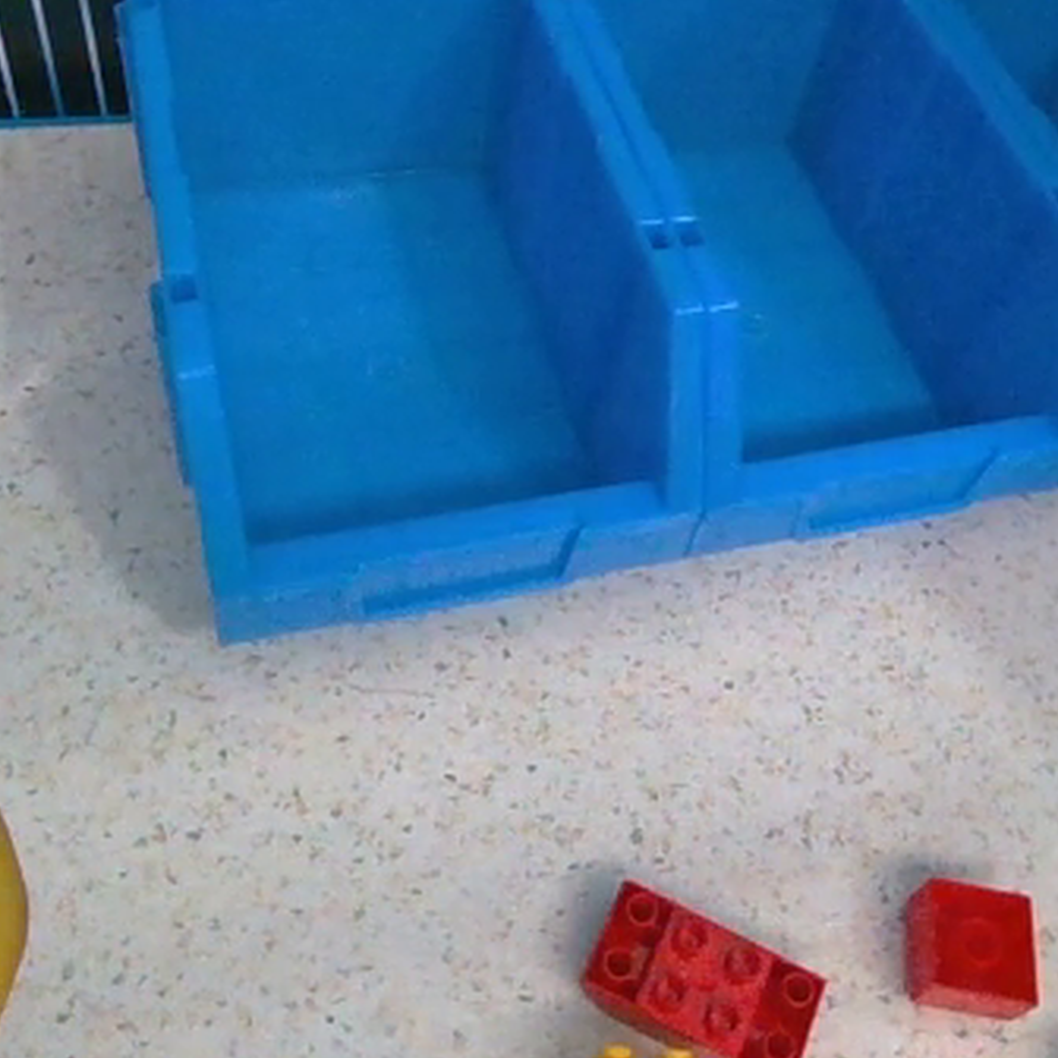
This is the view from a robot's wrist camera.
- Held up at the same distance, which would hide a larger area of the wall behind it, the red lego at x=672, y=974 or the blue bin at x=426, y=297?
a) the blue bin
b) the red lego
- a
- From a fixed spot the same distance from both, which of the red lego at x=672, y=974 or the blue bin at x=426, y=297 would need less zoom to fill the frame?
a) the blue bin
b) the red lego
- a
